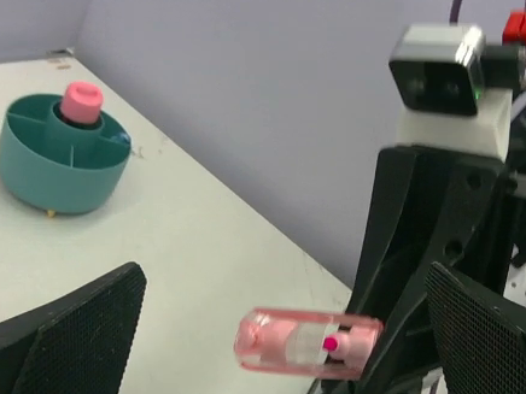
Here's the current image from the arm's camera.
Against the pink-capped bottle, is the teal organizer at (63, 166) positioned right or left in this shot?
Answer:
left
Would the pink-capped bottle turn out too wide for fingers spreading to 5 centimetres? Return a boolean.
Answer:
false
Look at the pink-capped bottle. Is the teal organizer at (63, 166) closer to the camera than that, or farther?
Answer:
farther
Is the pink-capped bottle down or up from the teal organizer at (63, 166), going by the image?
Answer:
down
